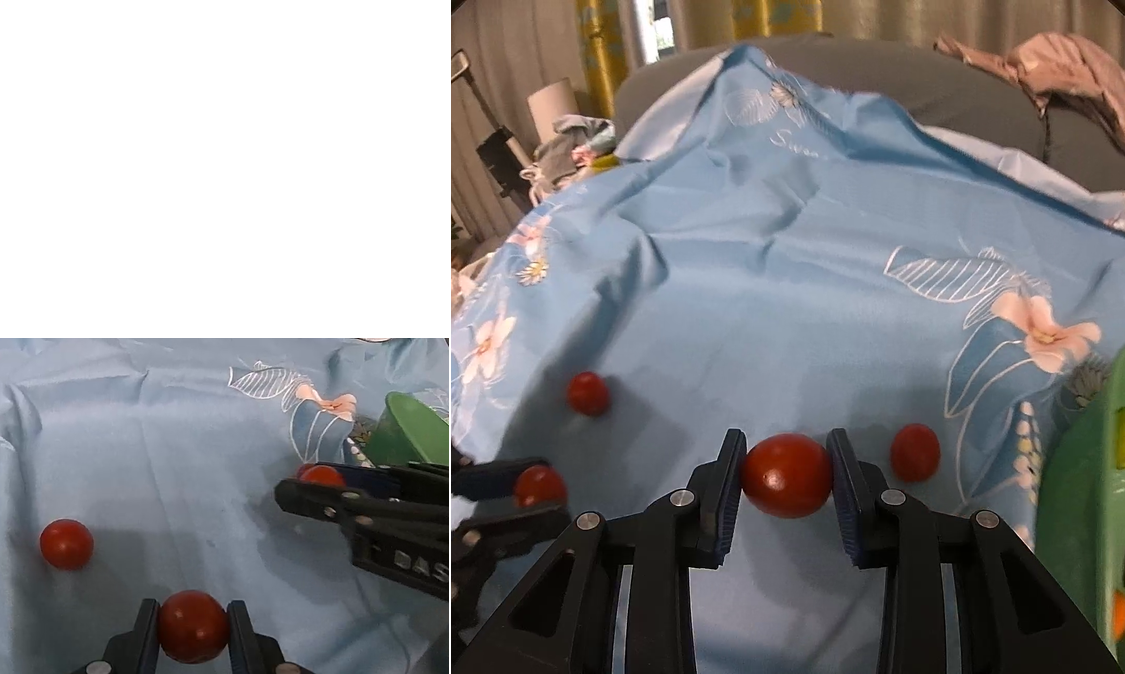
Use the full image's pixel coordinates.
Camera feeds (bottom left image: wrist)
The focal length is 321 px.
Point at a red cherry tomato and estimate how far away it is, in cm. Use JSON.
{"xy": [193, 627], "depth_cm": 10.5}
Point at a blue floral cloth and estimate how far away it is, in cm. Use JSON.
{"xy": [145, 422], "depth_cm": 24.7}
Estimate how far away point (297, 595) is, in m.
0.194
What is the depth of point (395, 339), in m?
0.547
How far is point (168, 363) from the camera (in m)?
0.274
